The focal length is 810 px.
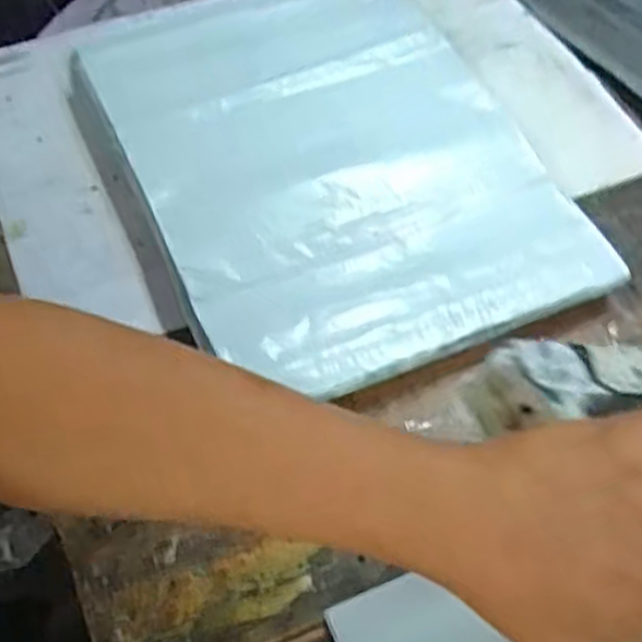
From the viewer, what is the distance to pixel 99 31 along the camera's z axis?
98.1 centimetres

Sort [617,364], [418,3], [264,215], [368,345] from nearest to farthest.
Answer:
[617,364] < [368,345] < [264,215] < [418,3]

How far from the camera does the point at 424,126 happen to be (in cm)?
90.6

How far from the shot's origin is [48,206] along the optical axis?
0.890 meters

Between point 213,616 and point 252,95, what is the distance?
556 mm

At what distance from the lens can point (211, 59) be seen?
0.935m

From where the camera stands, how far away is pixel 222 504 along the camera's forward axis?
331mm

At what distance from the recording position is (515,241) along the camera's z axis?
82.9 centimetres

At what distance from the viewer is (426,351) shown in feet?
2.450

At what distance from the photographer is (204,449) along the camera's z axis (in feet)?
1.089

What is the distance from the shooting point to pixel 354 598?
25.33 inches

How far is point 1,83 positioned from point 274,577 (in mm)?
680

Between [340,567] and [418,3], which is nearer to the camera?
[340,567]

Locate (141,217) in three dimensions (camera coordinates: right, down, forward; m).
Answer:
(-0.182, -0.105, 0.824)

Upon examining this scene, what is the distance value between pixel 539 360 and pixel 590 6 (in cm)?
151.0

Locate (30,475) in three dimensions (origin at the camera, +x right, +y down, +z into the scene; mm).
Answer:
(-117, 62, 324)

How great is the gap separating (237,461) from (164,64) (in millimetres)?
683

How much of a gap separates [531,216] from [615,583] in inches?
24.47

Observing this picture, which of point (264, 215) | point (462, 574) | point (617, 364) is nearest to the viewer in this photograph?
point (462, 574)

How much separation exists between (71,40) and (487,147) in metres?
0.508

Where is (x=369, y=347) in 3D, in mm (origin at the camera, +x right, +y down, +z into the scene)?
(44, 24, 736)

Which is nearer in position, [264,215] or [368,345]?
[368,345]

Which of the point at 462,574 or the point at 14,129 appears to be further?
the point at 14,129
